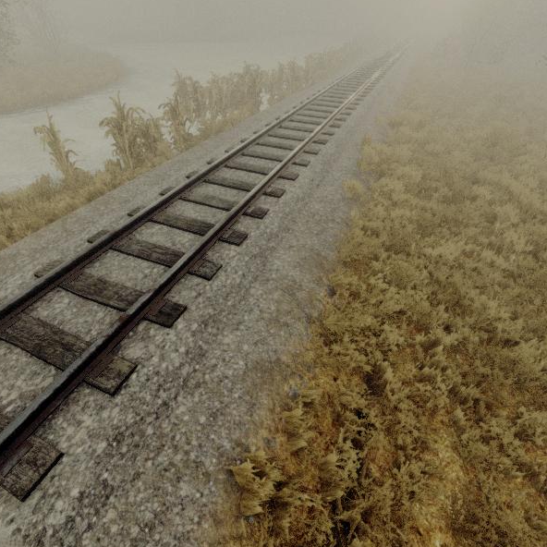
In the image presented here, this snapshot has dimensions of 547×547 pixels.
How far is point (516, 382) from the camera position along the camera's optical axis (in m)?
4.16

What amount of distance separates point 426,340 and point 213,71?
29186 millimetres

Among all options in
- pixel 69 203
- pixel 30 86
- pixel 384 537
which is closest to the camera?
pixel 384 537

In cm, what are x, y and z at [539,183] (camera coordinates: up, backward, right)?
(257, -859, 757)

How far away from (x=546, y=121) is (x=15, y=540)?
19.8 m

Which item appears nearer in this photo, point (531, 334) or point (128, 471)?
point (128, 471)

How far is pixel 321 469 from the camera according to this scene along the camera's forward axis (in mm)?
3254

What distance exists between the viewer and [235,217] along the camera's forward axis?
228 inches

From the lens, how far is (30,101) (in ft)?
49.0

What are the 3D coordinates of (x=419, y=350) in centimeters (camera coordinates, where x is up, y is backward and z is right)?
(-109, -421, 205)

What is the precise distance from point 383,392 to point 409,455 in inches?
34.0

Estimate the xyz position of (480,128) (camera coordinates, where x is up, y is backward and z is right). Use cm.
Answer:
(597, -1239, 852)

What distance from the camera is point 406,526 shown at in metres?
2.69

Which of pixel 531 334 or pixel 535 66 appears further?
pixel 535 66

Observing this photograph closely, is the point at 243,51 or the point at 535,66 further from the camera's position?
the point at 243,51

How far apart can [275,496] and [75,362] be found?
8.13 ft

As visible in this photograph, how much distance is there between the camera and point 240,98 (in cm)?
1401

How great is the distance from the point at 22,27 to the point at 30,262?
31.8m

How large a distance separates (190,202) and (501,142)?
11.4 m

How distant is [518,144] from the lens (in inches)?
402

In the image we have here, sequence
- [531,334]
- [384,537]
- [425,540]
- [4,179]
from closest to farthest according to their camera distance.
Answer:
[384,537] < [425,540] < [531,334] < [4,179]
